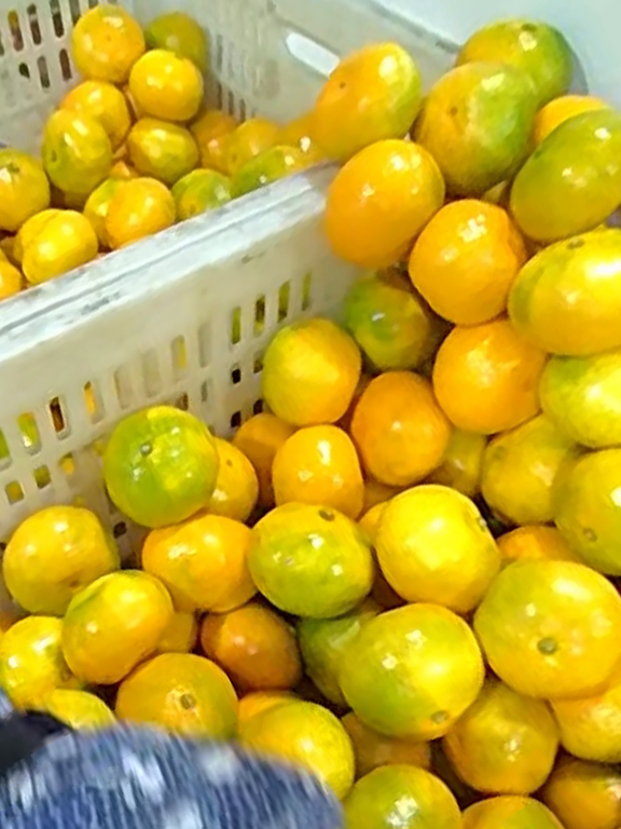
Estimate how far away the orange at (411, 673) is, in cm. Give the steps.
Opposite edges: (337, 673), (486, 673)
Physical span ≈ 7.3 cm
Span in the image = 486 - 337 = 149 px
Focal length ≈ 860 px
Distance = focal length * physical span / span in the image = 860 * 7.3 / 149 = 42.1 cm
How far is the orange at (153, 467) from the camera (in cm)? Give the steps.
Opposite edges: (158, 405), (158, 528)
Physical span ≈ 7.1 cm
Span in the image = 528 - 405 = 123 px
Distance = focal length * physical span / span in the image = 860 * 7.1 / 123 = 49.6 cm
